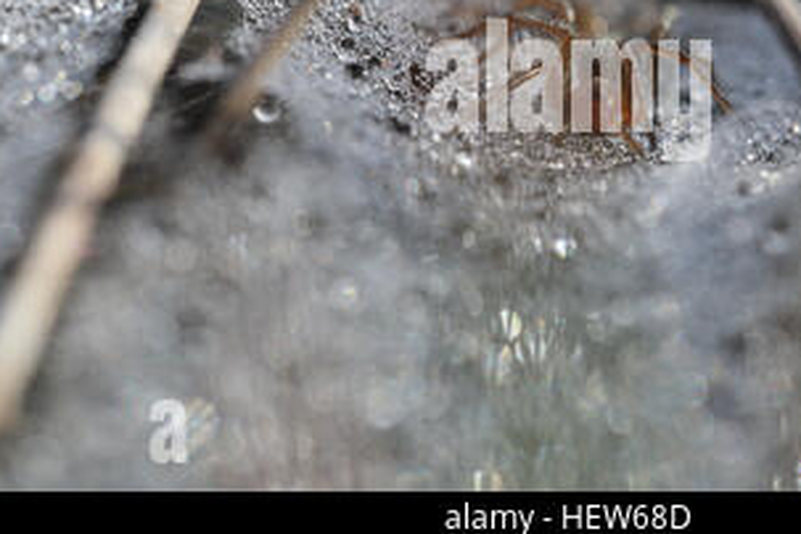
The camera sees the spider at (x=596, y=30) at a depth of 10.3 centimetres.
